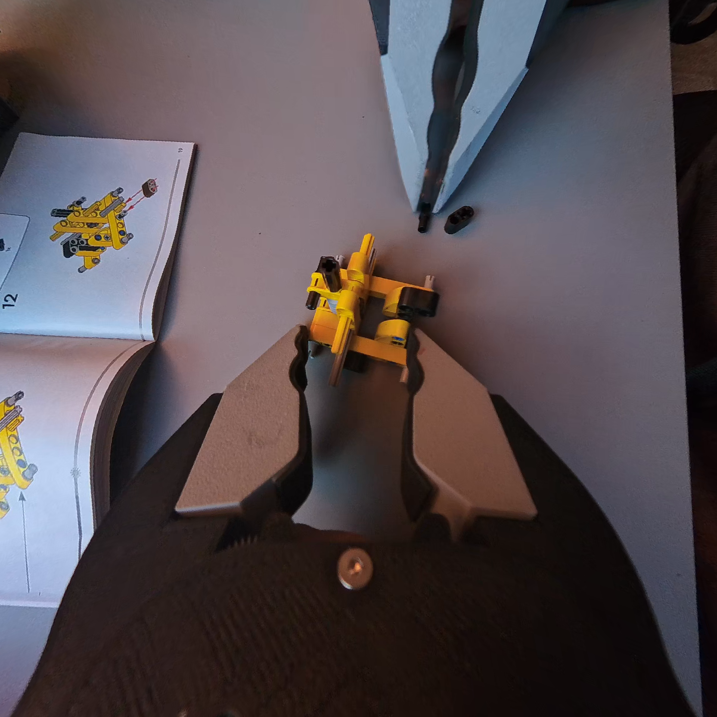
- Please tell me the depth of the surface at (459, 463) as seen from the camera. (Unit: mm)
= 71
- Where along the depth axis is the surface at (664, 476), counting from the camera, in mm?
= 141
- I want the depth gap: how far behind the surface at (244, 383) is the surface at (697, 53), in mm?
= 1006
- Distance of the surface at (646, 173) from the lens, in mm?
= 175
